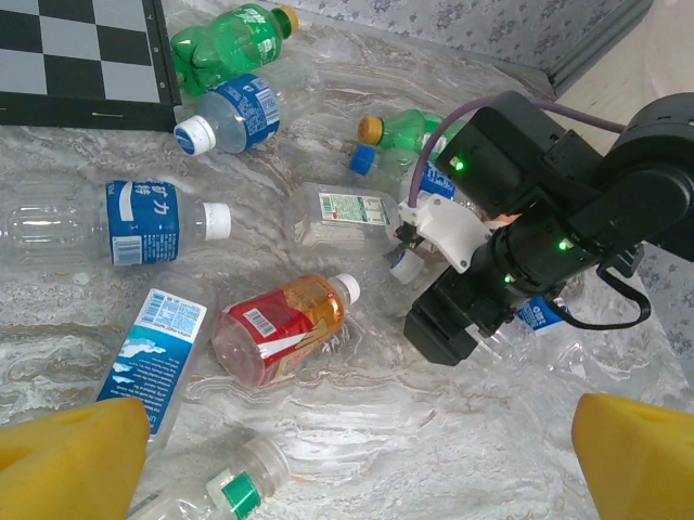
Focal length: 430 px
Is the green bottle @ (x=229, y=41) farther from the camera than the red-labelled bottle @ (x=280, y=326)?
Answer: Yes.
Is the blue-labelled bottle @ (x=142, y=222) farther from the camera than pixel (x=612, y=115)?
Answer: No.
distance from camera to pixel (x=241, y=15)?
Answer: I'd estimate 41.8 cm.
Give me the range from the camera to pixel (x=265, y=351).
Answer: Roughly 29.6 cm from the viewpoint.
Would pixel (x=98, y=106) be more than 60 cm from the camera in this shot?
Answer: No.
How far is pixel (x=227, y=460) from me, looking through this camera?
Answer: That's 31.8 cm.
